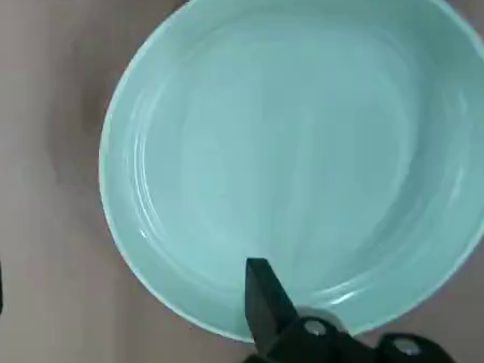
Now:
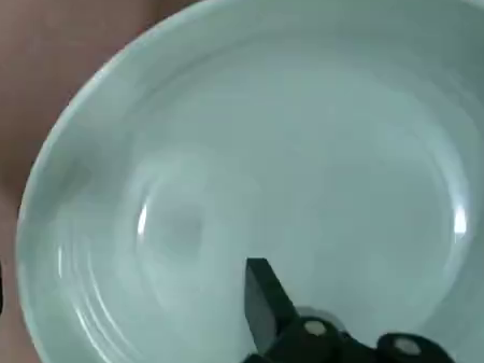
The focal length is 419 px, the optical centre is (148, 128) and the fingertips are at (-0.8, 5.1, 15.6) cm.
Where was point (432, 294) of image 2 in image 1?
[383, 203]
